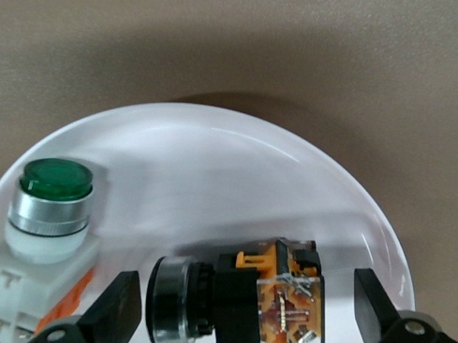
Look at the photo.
From the viewpoint of this photo, the orange switch @ (242, 306) is 5.3 inches away.
Distance from the fingertips to the pink plate @ (214, 172): 2.1 inches.
